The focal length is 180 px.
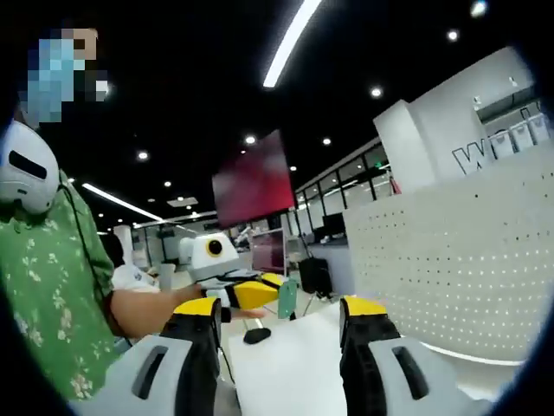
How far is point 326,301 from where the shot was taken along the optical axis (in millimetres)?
2294

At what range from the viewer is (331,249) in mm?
2491

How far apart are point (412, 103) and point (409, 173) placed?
3.872 feet

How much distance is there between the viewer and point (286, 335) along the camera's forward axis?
508 millimetres

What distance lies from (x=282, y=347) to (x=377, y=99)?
3534 millimetres

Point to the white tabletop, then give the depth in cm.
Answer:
[294,360], 37.1 cm

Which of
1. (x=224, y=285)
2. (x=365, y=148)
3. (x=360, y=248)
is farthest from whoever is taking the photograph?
(x=365, y=148)

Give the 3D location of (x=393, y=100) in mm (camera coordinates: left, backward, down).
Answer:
(-1926, -2212, -1923)

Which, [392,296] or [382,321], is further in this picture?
[392,296]

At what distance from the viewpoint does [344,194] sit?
4.571 meters

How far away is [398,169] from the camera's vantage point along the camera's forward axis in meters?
2.257

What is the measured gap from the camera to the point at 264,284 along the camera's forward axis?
0.174 metres

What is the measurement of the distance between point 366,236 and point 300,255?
441.8cm

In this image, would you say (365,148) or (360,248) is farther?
(365,148)

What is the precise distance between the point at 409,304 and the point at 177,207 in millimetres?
6238

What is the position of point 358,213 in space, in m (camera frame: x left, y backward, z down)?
(-0.213, -0.463, -0.002)

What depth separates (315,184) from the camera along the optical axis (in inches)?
211.25

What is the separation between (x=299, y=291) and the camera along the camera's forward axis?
9.684ft
